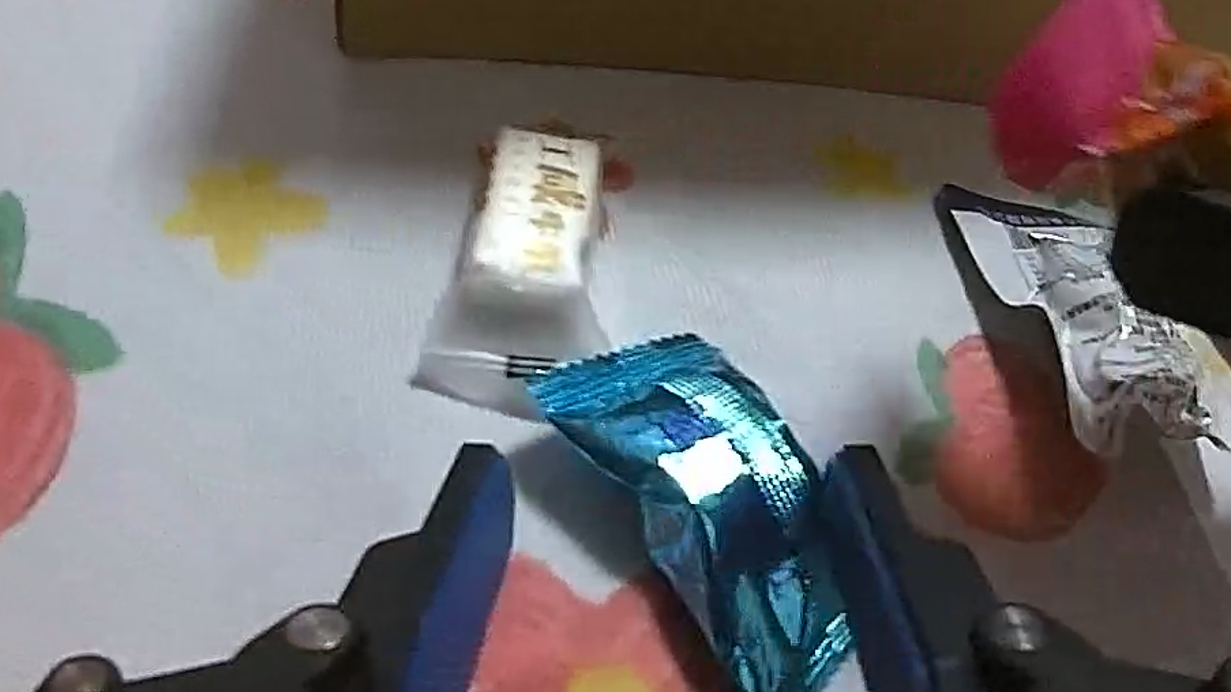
If you ran np.fliplr on the photo, which side would the flower-print cloth at pixel (26, 372) appear on, right or left?
Answer:
Right.
To tow the flower-print cloth at pixel (26, 372) further from the centre of the photo, which side of it should the rope be tied to, left or right?
Answer:
Left.
